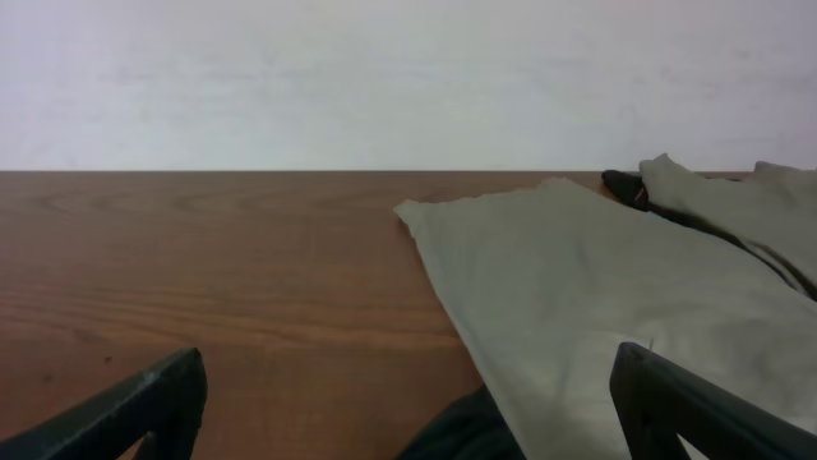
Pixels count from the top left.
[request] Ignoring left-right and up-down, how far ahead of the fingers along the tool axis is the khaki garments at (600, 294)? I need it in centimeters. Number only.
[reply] 21.9
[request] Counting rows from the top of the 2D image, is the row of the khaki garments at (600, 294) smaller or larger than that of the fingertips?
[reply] smaller
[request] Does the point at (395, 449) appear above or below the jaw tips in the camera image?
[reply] below
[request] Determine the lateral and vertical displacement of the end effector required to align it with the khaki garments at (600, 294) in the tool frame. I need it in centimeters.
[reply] 16.2 to the right and 12.2 down
